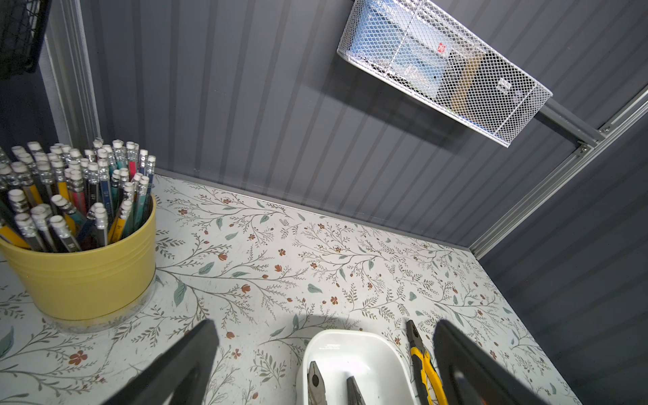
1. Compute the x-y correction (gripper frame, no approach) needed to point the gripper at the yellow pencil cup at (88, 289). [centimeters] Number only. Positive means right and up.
[-23.4, -8.6]
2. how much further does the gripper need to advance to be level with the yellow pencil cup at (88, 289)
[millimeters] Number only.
103
